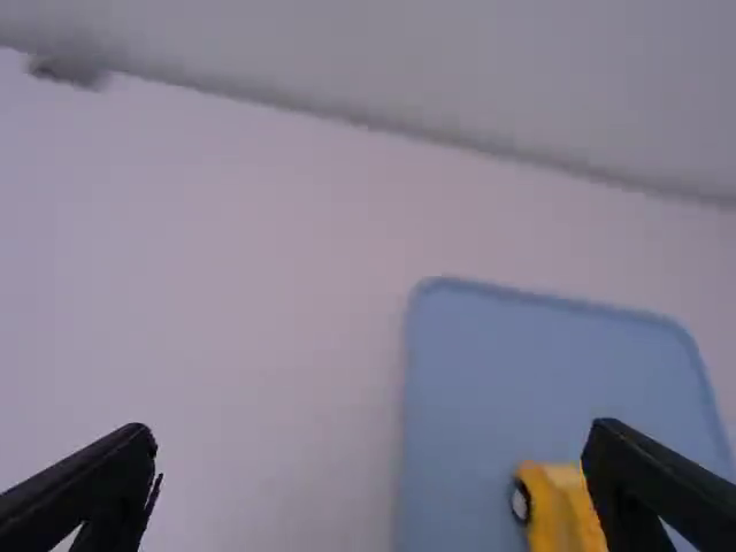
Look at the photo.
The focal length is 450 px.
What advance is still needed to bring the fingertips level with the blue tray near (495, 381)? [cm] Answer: ~21.3 centimeters
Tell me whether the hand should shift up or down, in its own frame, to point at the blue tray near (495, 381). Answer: down
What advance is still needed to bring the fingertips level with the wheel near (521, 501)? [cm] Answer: ~13.3 centimeters
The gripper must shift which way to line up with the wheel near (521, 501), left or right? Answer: right
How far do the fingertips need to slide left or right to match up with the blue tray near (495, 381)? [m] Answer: right: 0.096 meters
